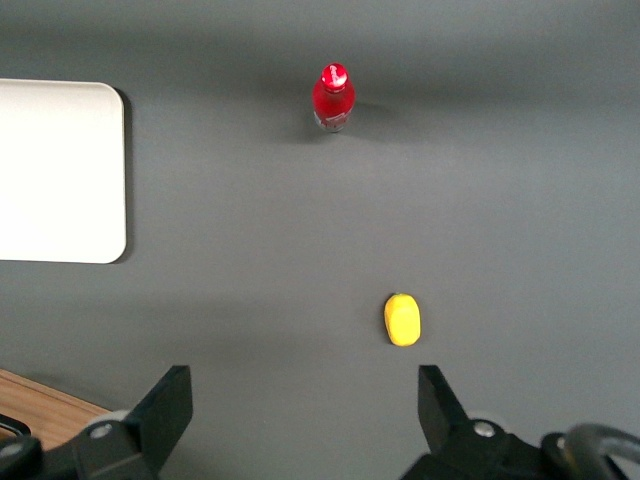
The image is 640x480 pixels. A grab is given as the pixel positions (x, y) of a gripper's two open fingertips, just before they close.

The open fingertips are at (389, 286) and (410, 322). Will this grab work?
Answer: No

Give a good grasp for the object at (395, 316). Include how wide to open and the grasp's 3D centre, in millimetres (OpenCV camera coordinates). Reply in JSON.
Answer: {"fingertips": [[377, 318], [423, 315]], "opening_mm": 70, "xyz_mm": [116, 117, 590]}

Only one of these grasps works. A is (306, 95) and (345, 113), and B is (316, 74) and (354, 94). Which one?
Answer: B

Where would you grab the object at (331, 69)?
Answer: [[310, 89], [357, 93]]

